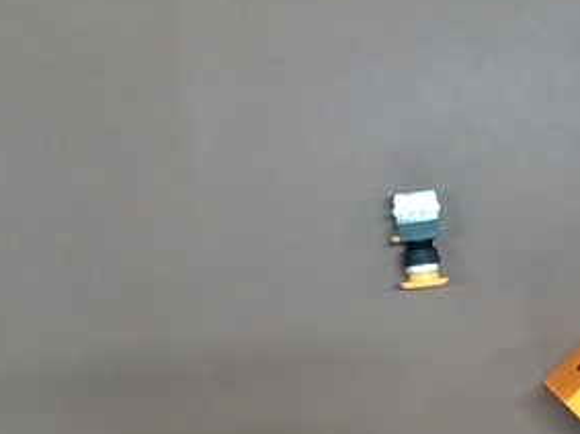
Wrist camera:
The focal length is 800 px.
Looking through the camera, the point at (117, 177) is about 671 mm away.
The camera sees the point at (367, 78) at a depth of 650 mm.
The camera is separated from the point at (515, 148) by 640 mm.
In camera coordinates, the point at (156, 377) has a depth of 671 mm.
